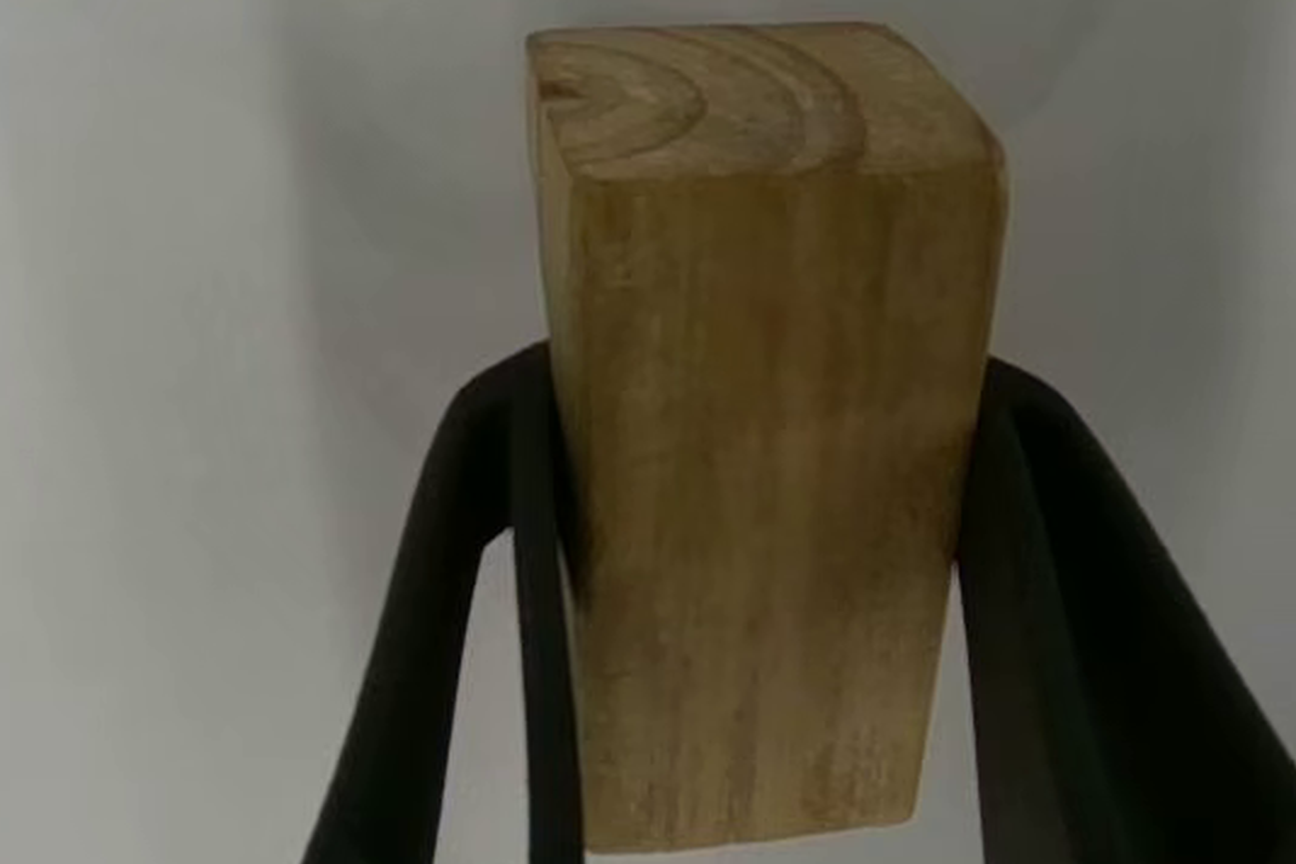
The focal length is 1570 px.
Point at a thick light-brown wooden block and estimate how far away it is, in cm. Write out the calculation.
Location: (768, 428)
Edge pixels: (567, 445), (976, 413)
Span in the image = √((976 - 567)² + (445 - 413)²) = 410 px
Actual span ≈ 2.8 cm
Depth = focal length · actual span / span in the image = 1570 · 2.8 / 410 = 10.7 cm
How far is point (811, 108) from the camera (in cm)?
10.3
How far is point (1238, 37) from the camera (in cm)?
13.3
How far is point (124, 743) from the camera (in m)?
0.166
